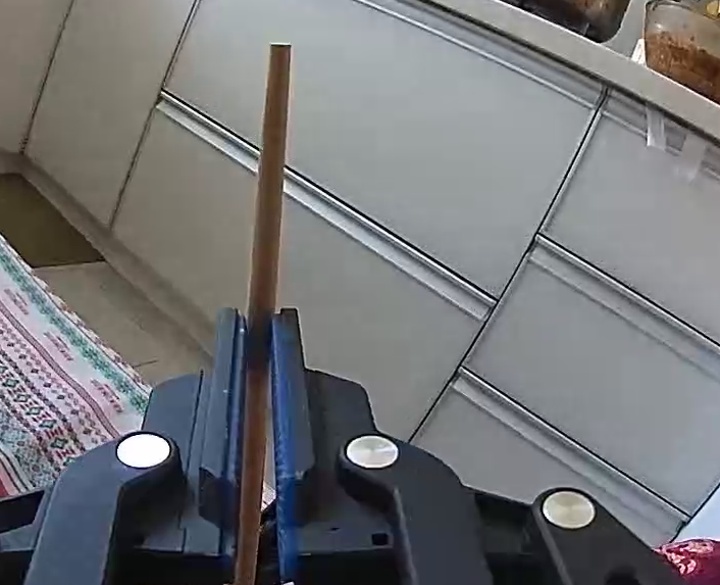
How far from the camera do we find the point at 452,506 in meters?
0.069

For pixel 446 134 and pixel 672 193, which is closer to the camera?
pixel 672 193

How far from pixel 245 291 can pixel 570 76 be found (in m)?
0.634

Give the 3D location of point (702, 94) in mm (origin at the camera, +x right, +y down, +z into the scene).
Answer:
(458, -232, 708)

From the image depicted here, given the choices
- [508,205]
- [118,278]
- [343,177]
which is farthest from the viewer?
[118,278]

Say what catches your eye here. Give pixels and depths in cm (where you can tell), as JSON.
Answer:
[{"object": "white cabinets", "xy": [366, 141], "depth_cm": 92.8}, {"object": "single wooden chopstick", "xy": [269, 172]}]

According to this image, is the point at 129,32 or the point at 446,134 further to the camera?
the point at 129,32

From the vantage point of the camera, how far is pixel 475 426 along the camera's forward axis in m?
0.910

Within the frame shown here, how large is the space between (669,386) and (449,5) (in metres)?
0.606

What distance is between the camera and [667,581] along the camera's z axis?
58 millimetres

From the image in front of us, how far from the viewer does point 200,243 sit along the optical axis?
110.7 cm

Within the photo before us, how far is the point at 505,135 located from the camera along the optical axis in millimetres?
829

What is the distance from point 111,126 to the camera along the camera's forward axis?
1.176 m

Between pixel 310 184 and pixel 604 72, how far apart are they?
48.2 cm

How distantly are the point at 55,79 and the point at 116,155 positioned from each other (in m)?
0.295

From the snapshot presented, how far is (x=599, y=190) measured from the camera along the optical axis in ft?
2.564

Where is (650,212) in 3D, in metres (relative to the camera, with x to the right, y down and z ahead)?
(0.380, -0.087, 0.754)

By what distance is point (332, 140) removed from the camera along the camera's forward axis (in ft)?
3.120
